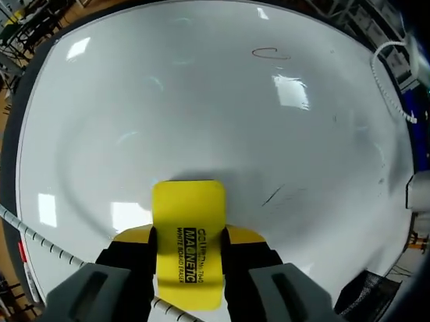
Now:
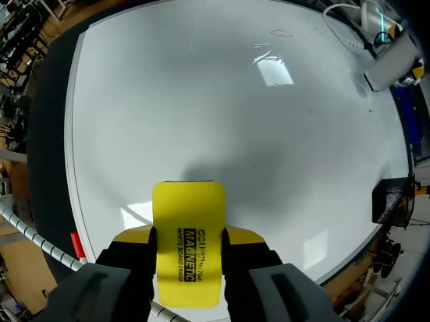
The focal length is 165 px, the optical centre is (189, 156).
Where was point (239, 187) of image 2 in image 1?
hidden
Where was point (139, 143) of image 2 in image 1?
[52, 193]
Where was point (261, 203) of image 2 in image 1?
hidden
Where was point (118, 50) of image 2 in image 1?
[63, 76]
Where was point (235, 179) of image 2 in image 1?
hidden
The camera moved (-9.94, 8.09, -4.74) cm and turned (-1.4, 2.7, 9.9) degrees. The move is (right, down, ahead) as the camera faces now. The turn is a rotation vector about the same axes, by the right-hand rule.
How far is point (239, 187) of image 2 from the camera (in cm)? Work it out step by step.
Match in image 1: hidden, so can't triangulate
Depth by eye ≈ 16.8 cm
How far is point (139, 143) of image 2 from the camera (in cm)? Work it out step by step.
Match in image 1: (52, 193)
Lens distortion: too large to triangulate
Depth by eye ≈ 18.0 cm
